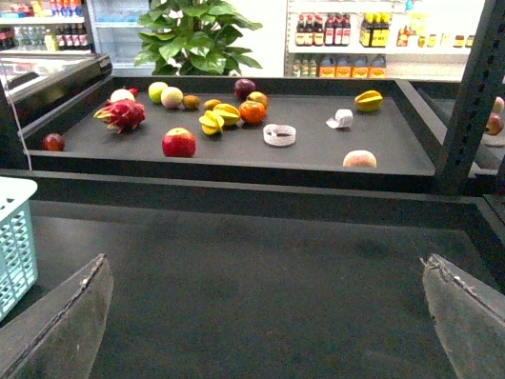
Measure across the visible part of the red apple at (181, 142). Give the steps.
Actual size ≈ 8.8 cm
Edge pixels: (162, 142), (194, 142)
Size in the image = 194 - 162 = 32 px
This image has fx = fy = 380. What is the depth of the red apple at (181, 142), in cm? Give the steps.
Depth = focal length × actual size / size in the image = 380 × 8.8 / 32 = 104.5 cm
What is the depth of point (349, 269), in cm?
68.8
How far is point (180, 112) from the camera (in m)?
1.391
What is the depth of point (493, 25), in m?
0.588
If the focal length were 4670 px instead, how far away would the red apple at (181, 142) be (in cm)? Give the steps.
Depth = focal length × actual size / size in the image = 4670 × 8.8 / 32 = 1284.2 cm
